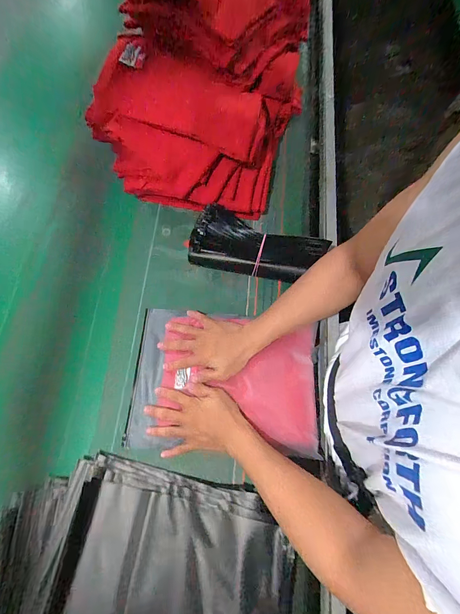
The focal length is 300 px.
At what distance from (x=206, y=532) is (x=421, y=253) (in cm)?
49.7

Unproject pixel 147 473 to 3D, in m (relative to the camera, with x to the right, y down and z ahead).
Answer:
(-0.141, 0.283, 0.513)

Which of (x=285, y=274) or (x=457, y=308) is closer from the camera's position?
(x=457, y=308)

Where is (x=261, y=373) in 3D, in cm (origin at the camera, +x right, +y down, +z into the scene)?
(5.6, 11.8, 53.4)

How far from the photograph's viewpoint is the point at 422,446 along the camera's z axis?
22.2cm

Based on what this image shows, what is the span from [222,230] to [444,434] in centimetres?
47.1

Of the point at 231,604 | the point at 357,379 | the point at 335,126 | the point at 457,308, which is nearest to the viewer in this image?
the point at 457,308

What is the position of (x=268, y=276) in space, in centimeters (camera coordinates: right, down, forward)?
(7.9, -6.2, 61.6)

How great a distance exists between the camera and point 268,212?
26.53 inches

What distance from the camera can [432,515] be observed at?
204 mm

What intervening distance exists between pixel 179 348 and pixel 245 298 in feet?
0.628

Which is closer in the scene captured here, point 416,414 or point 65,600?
point 416,414

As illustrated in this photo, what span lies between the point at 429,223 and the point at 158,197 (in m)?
0.509

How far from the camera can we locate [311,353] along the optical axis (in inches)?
20.73

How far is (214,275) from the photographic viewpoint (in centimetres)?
65.6

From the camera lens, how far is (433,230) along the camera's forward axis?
0.249 metres

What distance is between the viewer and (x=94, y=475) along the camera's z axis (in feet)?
1.674

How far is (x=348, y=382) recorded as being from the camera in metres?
0.409

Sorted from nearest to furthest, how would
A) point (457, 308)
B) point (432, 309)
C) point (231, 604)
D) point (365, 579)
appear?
1. point (457, 308)
2. point (432, 309)
3. point (365, 579)
4. point (231, 604)

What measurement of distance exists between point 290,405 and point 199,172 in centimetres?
45.0

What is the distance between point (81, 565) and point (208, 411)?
12.09 inches

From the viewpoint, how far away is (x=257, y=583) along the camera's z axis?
0.449 meters

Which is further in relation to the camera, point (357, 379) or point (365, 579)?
point (357, 379)
